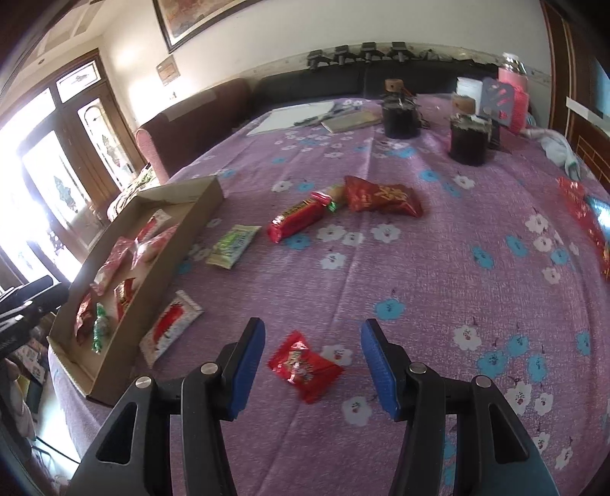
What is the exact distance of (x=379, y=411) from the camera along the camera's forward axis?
0.112 metres

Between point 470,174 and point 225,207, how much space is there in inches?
12.68

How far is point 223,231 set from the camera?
25.7cm

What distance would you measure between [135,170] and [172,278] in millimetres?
3391

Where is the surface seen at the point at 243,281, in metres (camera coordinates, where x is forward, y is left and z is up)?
(0.200, 0.059, -0.016)

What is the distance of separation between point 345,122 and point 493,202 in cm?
33.1

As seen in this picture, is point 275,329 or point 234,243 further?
point 234,243

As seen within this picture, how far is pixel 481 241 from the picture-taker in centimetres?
16.8

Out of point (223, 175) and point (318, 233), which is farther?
point (223, 175)

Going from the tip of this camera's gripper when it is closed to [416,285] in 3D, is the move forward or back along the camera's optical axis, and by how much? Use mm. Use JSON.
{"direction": "forward", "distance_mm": 31}

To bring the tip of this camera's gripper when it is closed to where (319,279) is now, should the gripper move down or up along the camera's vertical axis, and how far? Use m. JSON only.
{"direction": "up", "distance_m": 0.023}

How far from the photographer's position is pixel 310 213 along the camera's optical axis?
223mm

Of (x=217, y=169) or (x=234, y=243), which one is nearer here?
(x=234, y=243)

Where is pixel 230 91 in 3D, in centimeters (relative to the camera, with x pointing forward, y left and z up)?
(132.0, 59.8, 126.5)

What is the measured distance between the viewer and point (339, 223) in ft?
0.726

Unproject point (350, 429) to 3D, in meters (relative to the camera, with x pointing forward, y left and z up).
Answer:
(0.108, -0.023, -0.095)

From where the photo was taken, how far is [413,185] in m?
0.235

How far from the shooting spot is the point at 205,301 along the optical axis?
19.5 cm

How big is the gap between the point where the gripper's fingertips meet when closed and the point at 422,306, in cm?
7.9

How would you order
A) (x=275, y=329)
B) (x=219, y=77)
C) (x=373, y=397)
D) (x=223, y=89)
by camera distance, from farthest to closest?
(x=219, y=77), (x=223, y=89), (x=275, y=329), (x=373, y=397)

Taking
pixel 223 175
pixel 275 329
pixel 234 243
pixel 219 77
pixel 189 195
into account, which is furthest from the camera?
pixel 219 77

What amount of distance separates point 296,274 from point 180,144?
4.658ft

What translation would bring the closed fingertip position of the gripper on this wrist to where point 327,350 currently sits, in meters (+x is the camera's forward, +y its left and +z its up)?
(0.016, -0.010, -0.020)

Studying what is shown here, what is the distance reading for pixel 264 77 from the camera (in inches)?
55.17

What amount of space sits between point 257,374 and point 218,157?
44.8 cm

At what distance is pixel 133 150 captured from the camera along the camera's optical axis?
2245mm

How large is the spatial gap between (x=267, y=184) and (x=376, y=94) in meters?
1.225
